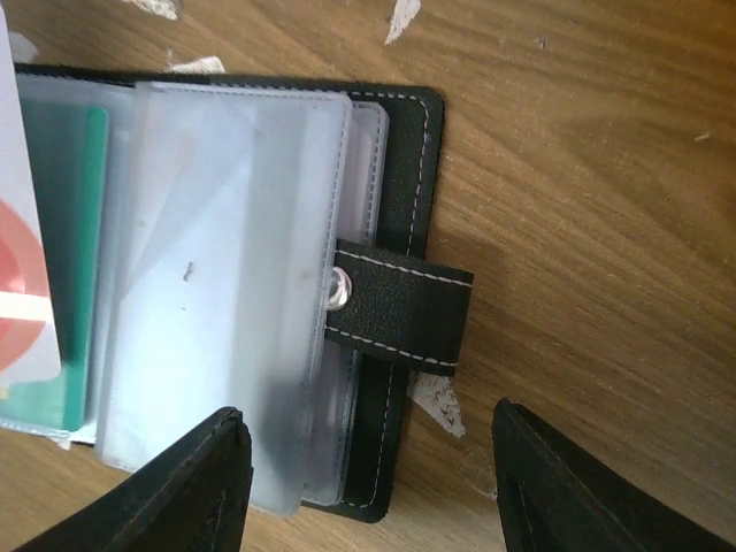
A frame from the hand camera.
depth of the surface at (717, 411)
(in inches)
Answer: 4
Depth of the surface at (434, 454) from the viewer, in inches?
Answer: 4
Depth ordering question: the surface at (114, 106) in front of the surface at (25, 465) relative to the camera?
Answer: Yes
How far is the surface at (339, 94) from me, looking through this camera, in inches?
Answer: 4
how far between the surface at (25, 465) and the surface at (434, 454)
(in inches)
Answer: 5
